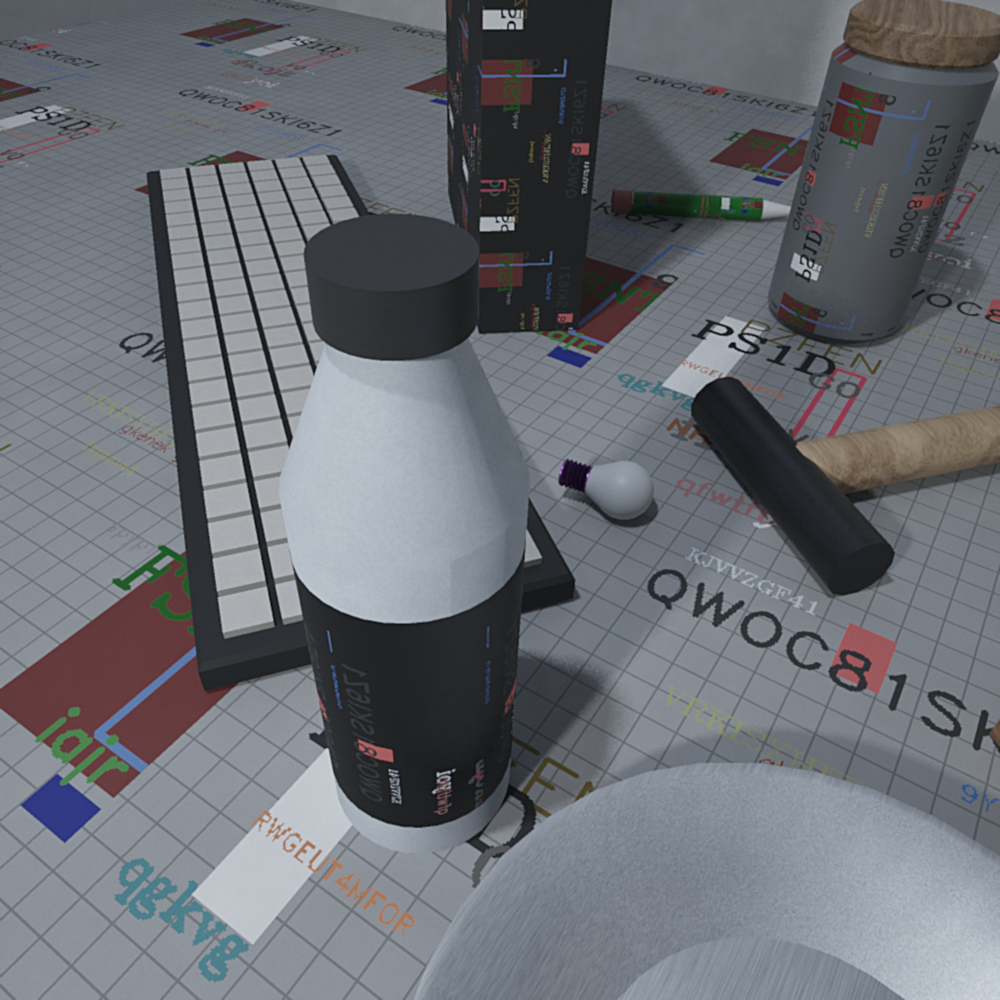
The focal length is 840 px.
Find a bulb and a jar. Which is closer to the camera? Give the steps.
Bulb: pixel (611, 486), depth ≈ 32.8 cm
Jar: pixel (882, 164), depth ≈ 38.5 cm
Compare the depths: 32.8 < 38.5
Answer: bulb
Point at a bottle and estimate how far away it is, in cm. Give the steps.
Pixel: (407, 533)
Opposite edges: (285, 526), (525, 540)
Size in the image = √((525 − 285)² + (540 − 526)²) = 240 px
Physical size ≈ 4.9 cm
Depth = focal length × physical size / size in the image = 840 × 4.9 / 240 = 17.1 cm
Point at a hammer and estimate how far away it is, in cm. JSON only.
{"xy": [841, 463], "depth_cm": 33.8}
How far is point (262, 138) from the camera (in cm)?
65.9
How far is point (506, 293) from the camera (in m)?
0.433
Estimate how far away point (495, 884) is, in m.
0.208
